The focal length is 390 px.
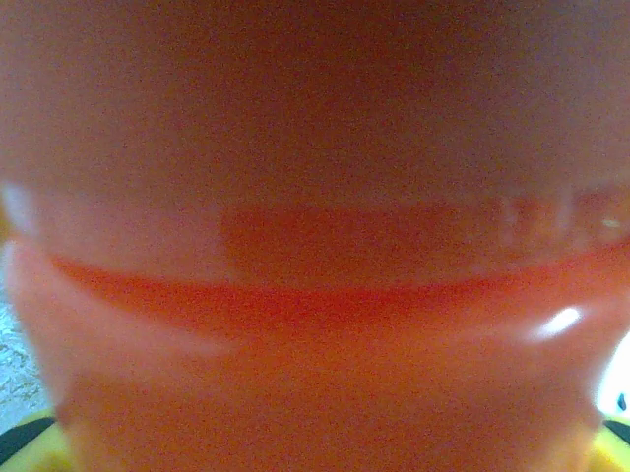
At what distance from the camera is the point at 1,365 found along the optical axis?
31.4cm
